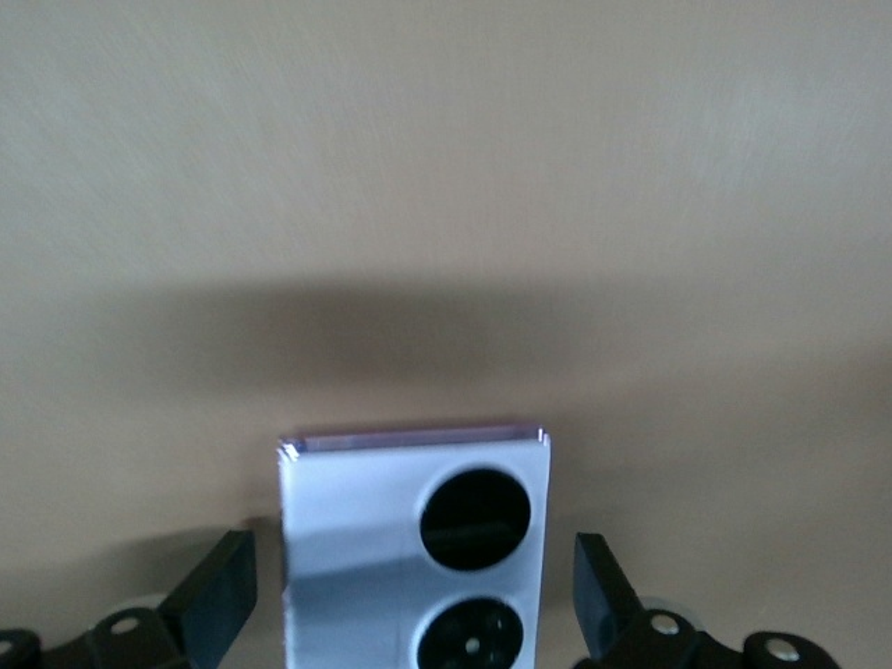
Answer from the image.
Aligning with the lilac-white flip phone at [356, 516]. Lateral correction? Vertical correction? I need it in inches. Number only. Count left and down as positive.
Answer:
0.6, -0.6
